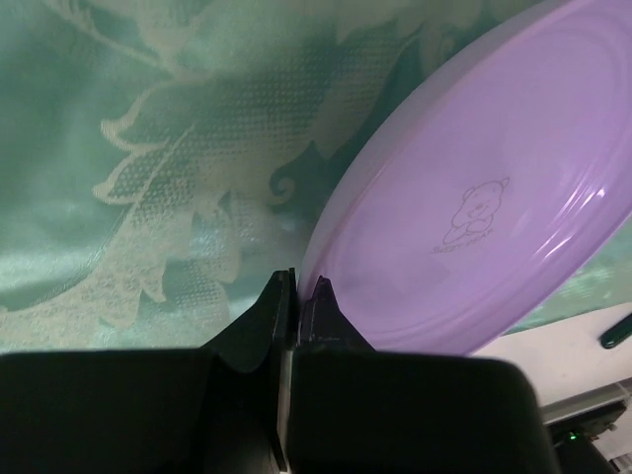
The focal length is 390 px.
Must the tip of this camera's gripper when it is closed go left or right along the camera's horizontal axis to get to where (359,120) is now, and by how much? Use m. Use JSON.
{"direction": "right", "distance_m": 0.024}

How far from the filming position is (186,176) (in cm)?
14.6

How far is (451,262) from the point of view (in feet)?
0.643

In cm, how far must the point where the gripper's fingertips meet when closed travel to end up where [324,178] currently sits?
4.7

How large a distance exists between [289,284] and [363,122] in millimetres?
73

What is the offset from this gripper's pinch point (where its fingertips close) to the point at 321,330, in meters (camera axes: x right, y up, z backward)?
(0.007, -0.004, 0.058)

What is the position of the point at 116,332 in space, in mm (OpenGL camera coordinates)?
(-94, -43, -181)

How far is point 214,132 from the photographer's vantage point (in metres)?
0.140

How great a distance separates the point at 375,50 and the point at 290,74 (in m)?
0.032

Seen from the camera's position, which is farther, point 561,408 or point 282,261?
point 561,408

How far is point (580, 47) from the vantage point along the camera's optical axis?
12.7 cm

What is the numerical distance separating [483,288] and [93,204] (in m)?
0.199

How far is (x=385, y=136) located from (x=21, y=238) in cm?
13.5

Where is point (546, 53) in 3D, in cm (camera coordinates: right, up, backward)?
(7.5, 6.0, -12.4)

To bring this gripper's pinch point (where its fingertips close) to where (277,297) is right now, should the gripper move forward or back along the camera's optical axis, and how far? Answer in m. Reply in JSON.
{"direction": "back", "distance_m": 0.033}

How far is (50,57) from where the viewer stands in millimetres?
112

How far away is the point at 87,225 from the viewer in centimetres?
14.6

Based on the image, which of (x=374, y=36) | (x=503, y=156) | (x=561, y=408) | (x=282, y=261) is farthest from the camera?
(x=561, y=408)

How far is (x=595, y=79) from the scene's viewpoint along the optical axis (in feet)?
0.465

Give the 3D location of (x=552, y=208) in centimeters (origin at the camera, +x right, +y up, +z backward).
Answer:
(12.0, 1.6, -19.5)

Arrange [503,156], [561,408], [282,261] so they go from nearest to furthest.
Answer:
[503,156], [282,261], [561,408]

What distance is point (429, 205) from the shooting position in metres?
0.158

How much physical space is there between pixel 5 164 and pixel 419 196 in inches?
5.66

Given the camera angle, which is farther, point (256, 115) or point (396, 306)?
point (396, 306)

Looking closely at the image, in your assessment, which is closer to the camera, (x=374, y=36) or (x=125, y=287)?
(x=374, y=36)

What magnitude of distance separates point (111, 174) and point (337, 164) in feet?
0.284

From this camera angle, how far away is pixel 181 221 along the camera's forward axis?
0.517 feet
